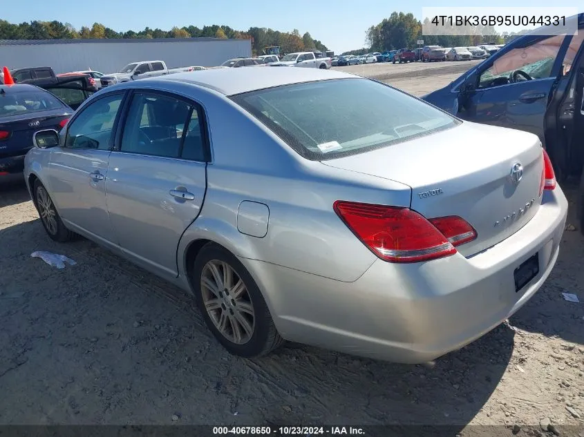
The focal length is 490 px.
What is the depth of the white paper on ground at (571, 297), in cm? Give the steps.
Endpoints: (562, 292), (579, 302)
True size ≈ 13.3 cm
Size in the image = sqrt((579 - 562)^2 + (302 - 292)^2) = 20 px
Depth = focal length * true size / size in the image = 490 * 13.3 / 20 = 325.9 cm
